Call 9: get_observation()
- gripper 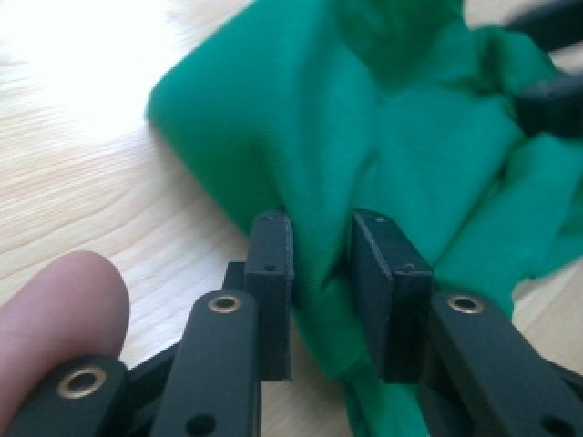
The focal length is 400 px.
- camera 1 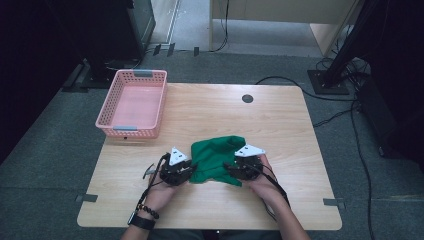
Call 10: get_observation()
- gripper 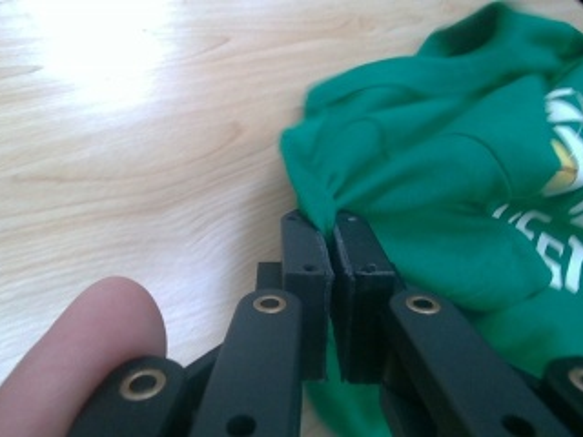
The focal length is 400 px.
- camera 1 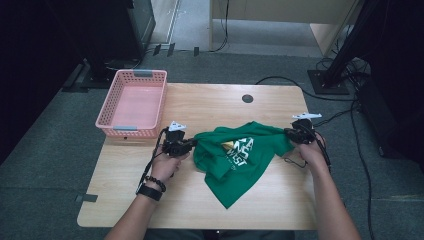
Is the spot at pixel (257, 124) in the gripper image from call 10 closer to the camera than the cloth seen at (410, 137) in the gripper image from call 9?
no
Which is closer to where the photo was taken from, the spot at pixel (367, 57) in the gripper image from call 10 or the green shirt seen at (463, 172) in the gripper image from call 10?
green shirt seen at (463, 172) in the gripper image from call 10
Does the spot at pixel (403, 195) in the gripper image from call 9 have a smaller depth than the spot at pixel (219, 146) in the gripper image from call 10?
yes
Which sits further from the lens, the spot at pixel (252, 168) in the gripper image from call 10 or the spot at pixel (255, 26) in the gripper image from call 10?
spot at pixel (255, 26) in the gripper image from call 10
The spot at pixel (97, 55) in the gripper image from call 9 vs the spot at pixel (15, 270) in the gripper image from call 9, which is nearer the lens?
spot at pixel (15, 270) in the gripper image from call 9
